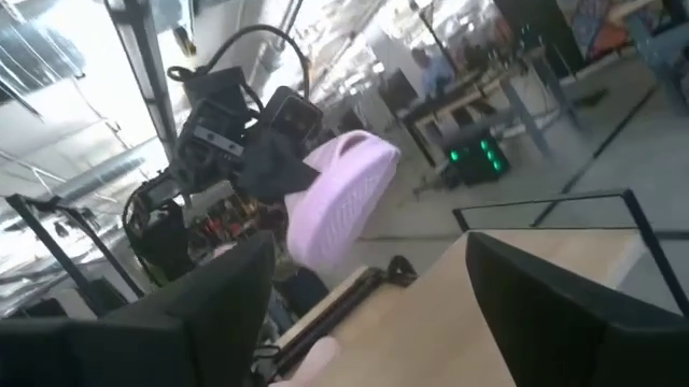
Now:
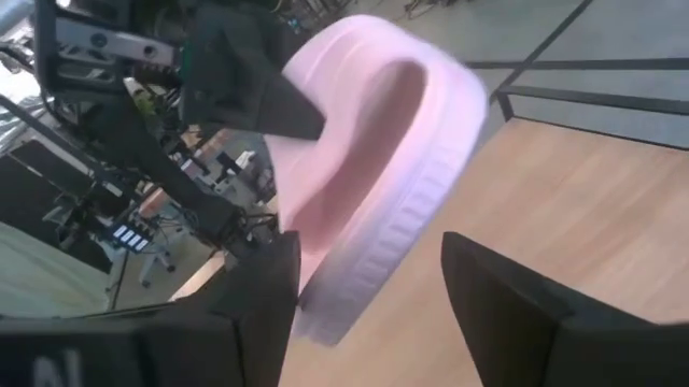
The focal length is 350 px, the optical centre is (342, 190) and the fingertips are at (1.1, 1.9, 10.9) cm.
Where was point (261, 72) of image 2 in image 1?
[289, 160]
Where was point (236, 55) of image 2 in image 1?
[278, 152]
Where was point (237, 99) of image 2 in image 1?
[274, 174]
